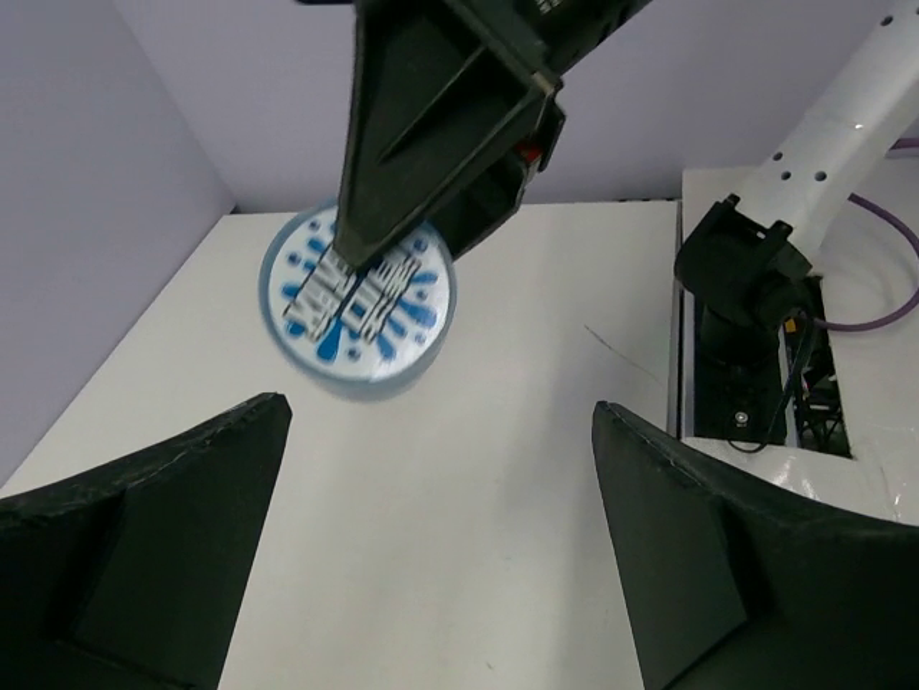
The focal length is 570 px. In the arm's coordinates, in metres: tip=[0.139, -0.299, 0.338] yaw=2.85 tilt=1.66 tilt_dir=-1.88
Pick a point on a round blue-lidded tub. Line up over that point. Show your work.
Round blue-lidded tub: pixel (365, 334)
Where the gripper would land: below the image
Offset right in the image ≈ -0.024 m
Offset up in the image ≈ 0.036 m
Image right, in the arm's axes = (cos(yaw), sin(yaw)) = (cos(2.85), sin(2.85)) = (-0.958, 0.287)
Image up, in the arm's axes = (-sin(yaw), cos(yaw)) = (-0.287, -0.958)
Move = offset right × image right + offset up × image up = -0.024 × (-0.958, 0.287) + 0.036 × (-0.287, -0.958) = (0.013, -0.041) m
New position = tip + move = (0.139, -0.299) + (0.013, -0.041) = (0.152, -0.340) m
Distance to move = √(0.013² + (-0.041)²) = 0.043 m
Lined up to begin with (within 0.02 m)? 0.043 ≥ 0.02, so no
